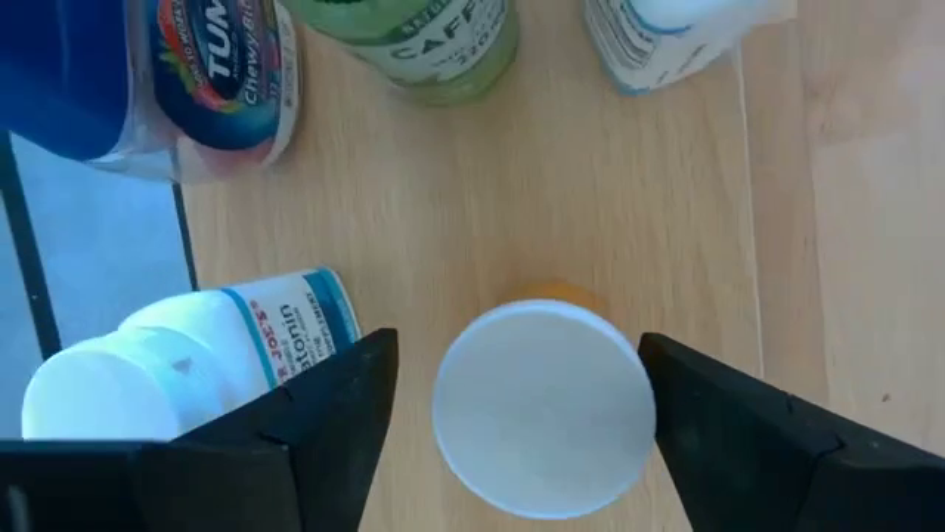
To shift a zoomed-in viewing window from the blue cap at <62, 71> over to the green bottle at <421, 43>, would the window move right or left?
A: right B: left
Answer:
A
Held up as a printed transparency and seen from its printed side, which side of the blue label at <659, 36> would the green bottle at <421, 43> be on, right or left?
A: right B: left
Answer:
B
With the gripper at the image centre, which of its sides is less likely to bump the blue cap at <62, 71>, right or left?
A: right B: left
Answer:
A
